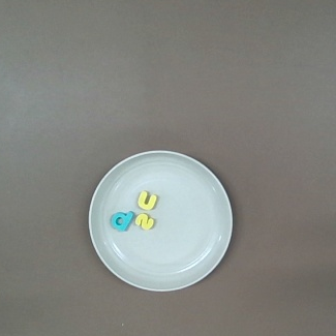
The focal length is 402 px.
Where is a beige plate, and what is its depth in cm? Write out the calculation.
Position in the image: (183, 261)
Endpoints: (89, 221), (232, 221)
Span in pixels = 232 - 89 = 143 px
Physical span: about 19.9 cm
Distance = focal length * physical span / span in pixels = 402 * 19.9 / 143 = 55.9 cm
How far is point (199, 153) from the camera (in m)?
0.564
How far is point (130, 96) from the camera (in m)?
0.551
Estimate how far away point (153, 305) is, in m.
0.599
